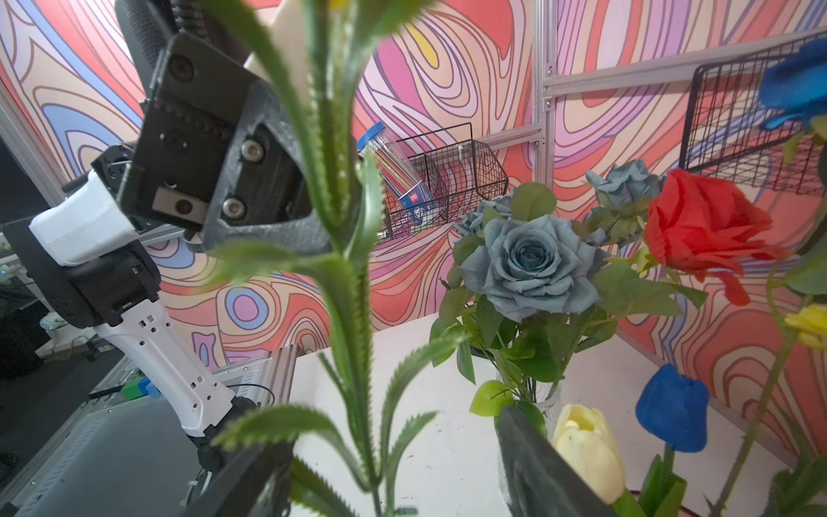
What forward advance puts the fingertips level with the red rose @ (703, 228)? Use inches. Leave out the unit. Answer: 4.2
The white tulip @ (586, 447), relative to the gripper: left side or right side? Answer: right
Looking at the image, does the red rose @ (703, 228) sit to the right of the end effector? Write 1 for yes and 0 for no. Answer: 1
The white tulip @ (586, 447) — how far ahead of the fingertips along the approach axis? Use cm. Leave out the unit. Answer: 3.1
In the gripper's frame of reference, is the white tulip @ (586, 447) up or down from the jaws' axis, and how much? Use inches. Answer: down: 2.4
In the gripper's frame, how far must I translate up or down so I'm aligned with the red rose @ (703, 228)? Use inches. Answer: up: 0.9
